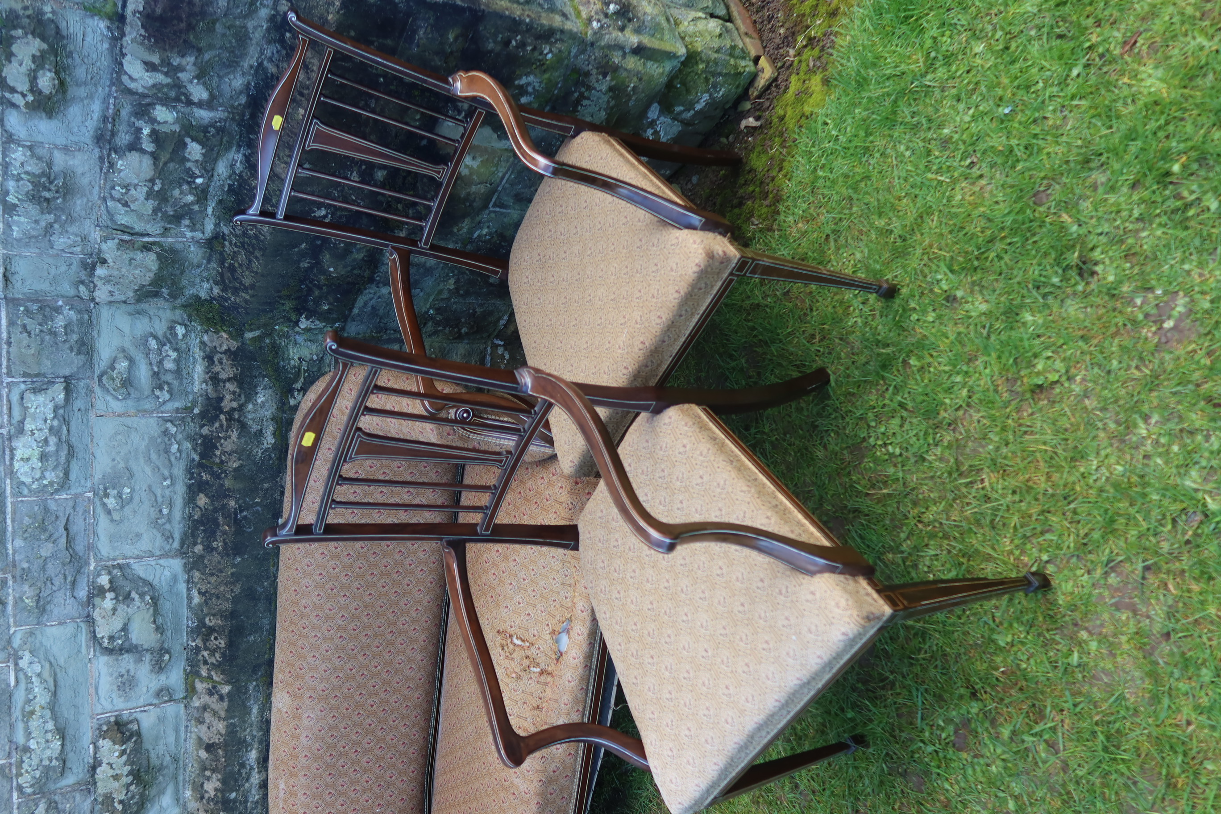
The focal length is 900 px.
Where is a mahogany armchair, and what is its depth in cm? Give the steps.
Position in the image: (566, 246)
Endpoints: (267, 104), (893, 294)
Size in the image = √((893 − 267)² + (294 − 104)²) = 654 px
Actual size ≈ 102.9 cm
Depth = focal length × actual size / size in the image = 900 × 102.9 / 654 = 141.6 cm
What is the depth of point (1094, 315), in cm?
127.2
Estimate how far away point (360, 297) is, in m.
1.746
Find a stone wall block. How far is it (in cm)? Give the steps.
Position in the image: (51, 708)
Endpoints: (49, 791), (54, 625)
Size in the image = √((54 − 49)² + (791 − 625)²) = 166 px
Actual size ≈ 29.0 cm
Depth = focal length × actual size / size in the image = 900 × 29.0 / 166 = 157.2 cm
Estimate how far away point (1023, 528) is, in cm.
133.2
